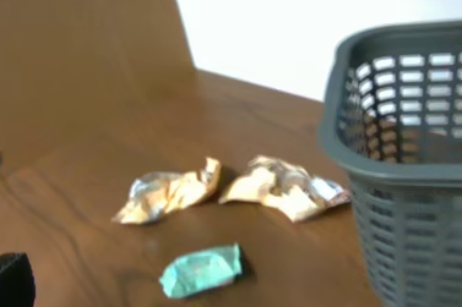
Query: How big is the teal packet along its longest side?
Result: approximately 11.4 centimeters
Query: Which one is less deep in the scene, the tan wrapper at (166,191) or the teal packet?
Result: the teal packet
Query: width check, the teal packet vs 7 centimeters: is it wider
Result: nope
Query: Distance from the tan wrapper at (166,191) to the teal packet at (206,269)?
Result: approximately 19.3 centimeters
